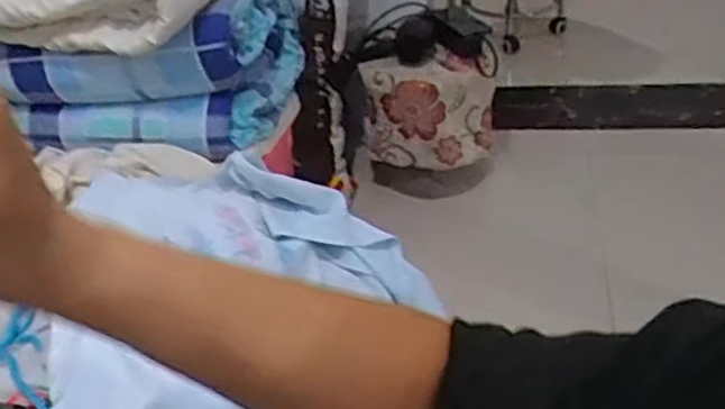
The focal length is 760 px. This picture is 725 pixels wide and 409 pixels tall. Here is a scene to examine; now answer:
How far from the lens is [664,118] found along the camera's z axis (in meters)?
2.20

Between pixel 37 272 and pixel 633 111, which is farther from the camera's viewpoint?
pixel 633 111

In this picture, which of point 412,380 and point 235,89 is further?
point 235,89

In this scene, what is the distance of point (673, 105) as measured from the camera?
2.23 metres

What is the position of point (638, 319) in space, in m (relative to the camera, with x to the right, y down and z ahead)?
(0.928, 0.387, 2.564)

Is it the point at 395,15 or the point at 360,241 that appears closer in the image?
the point at 360,241

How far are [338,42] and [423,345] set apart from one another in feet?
5.16

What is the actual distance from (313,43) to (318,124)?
0.637ft

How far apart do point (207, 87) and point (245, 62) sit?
0.279ft

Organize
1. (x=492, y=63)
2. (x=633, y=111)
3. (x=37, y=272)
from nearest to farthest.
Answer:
1. (x=37, y=272)
2. (x=492, y=63)
3. (x=633, y=111)

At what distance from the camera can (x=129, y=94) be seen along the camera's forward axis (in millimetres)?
1365

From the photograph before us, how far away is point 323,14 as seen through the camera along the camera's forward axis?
1.82 metres

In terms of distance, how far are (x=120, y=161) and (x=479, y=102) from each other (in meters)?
0.87

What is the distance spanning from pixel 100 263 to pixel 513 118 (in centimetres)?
202.3

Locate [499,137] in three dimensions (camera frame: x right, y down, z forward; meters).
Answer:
(0.350, -0.170, 1.939)

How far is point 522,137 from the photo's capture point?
200.8 centimetres

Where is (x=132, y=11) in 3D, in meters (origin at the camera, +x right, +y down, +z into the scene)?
(-0.372, -0.312, 1.233)

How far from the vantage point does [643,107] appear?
221.1 centimetres

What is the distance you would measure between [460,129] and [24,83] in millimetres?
938

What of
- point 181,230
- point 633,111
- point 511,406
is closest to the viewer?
point 511,406

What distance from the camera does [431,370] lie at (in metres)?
0.40

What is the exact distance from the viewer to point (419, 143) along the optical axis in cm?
182.2

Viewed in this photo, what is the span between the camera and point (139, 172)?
125.8 centimetres
